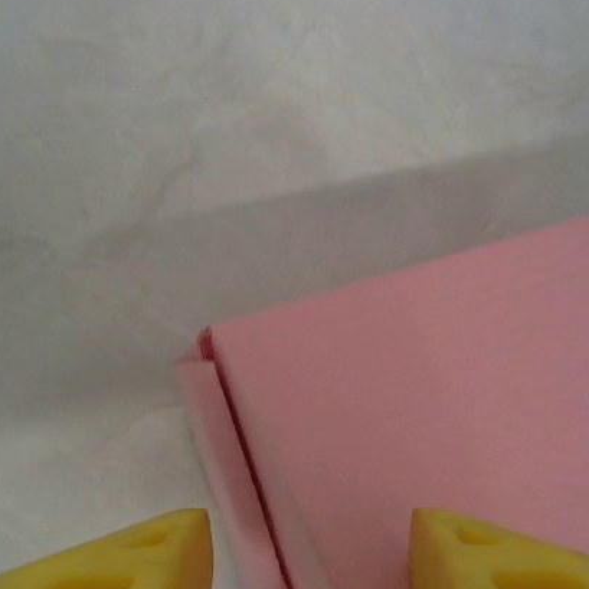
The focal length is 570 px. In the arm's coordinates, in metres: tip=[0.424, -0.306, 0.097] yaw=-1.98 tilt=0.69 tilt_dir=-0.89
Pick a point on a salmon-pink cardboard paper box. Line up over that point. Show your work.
Salmon-pink cardboard paper box: at (562, 385)
Where the gripper would land: (292, 529)
Offset right in the image ~ 0.064 m
Offset up in the image ~ 0.026 m
Image right, in the arm's axes = (cos(yaw), sin(yaw)) = (cos(-1.98), sin(-1.98)) = (-0.398, -0.917)
Image up, in the arm's axes = (-sin(yaw), cos(yaw)) = (0.917, -0.398)
Move = offset right * image right + offset up * image up = 0.064 * (-0.398, -0.917) + 0.026 * (0.917, -0.398) = (-0.002, -0.069) m
Goal = tip + move = (0.424, -0.306) + (-0.002, -0.069) = (0.422, -0.375) m
Length of the move = sqrt((-0.002)**2 + (-0.069)**2) = 0.069 m
Lined up before moving (within 0.02 m)? 0.069 >= 0.02, so no
